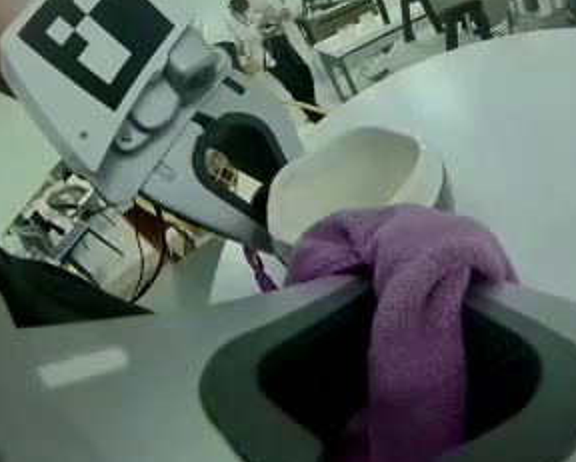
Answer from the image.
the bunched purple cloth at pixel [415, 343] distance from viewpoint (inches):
3.3
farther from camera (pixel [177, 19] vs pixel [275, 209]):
pixel [275, 209]
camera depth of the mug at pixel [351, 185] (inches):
7.3
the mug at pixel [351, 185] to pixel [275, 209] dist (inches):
1.9
